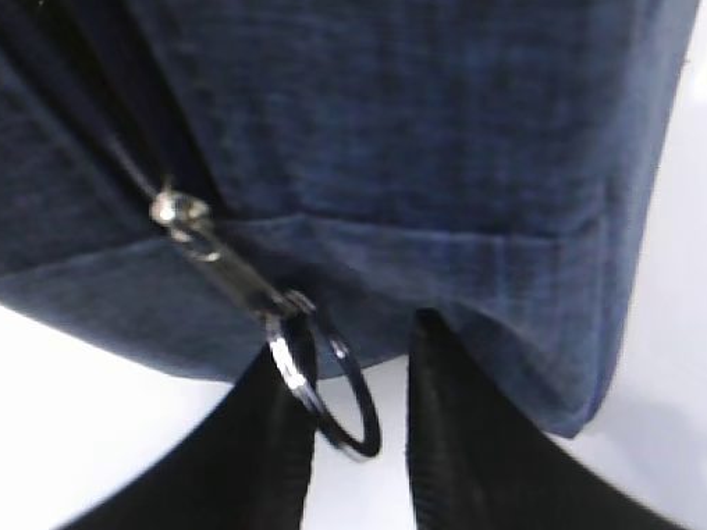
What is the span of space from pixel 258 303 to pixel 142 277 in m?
0.02

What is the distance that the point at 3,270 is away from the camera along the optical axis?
0.09 metres

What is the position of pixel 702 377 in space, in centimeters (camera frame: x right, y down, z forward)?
(7.3, 2.3, 14.5)

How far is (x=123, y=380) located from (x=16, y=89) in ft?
0.48

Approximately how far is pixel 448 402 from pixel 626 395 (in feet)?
0.25

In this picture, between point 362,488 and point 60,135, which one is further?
point 362,488

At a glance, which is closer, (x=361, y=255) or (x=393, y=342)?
(x=361, y=255)

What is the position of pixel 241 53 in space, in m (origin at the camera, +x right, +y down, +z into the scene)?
(-0.011, -0.020, 0.063)

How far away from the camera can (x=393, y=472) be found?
161 mm

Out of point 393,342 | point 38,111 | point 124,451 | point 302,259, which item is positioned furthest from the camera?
point 124,451

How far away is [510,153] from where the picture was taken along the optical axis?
6.6 centimetres

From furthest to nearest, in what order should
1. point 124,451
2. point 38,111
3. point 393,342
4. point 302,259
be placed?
point 124,451 → point 393,342 → point 302,259 → point 38,111

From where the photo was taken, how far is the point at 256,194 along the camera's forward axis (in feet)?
0.27

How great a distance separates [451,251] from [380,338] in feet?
0.18

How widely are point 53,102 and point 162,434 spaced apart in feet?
0.44

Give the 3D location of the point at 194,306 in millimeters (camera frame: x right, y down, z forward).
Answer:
(-25, 7, 109)

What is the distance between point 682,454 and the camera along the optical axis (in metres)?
0.14

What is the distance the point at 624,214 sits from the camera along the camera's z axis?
8.7 cm

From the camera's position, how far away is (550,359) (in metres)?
0.11

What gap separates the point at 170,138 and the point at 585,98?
0.04 meters

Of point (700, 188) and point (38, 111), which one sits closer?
point (38, 111)

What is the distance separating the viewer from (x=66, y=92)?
0.07 meters

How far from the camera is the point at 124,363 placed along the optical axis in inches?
8.12
